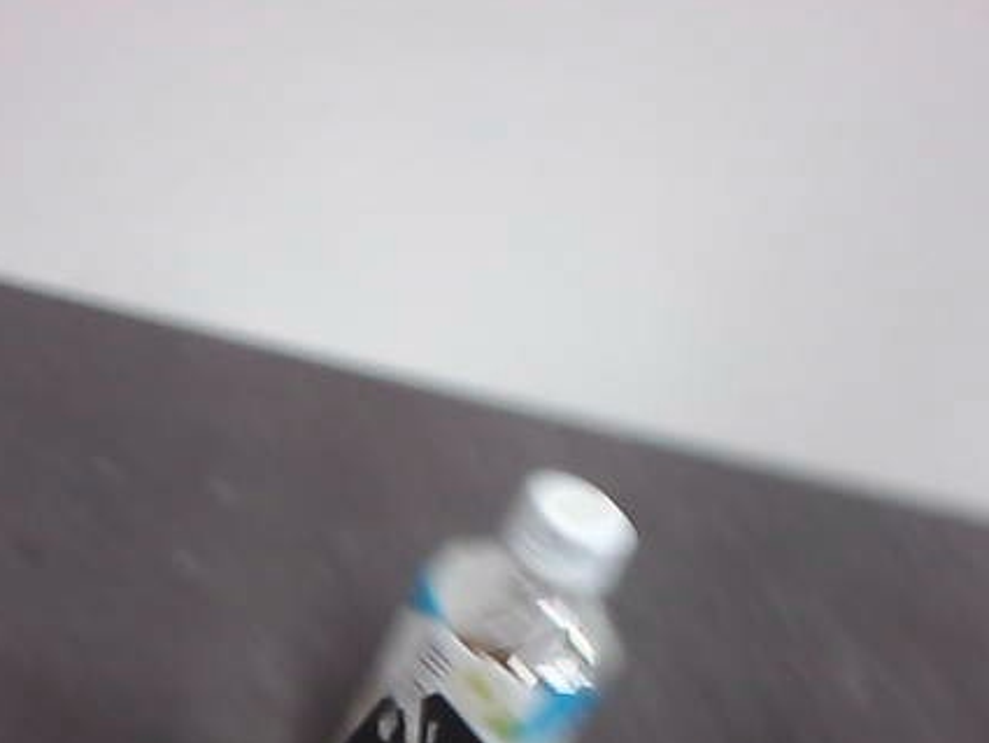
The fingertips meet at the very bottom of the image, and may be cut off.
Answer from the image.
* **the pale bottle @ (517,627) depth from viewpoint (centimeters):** 30.7
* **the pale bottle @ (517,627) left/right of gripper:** right
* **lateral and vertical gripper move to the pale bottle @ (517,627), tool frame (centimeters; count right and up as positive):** [2.9, -7.8]
